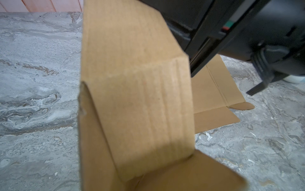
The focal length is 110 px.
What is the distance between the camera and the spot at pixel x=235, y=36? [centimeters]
It's roughly 7.8 cm from the lens.

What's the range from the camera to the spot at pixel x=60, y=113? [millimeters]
188 mm or so.

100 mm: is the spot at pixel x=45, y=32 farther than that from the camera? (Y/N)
Y.

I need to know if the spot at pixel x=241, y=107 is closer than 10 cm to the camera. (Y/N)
N.

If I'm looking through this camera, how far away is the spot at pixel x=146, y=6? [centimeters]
The depth is 7.4 cm.

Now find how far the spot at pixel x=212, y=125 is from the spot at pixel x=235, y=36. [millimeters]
Estimated: 181 mm.

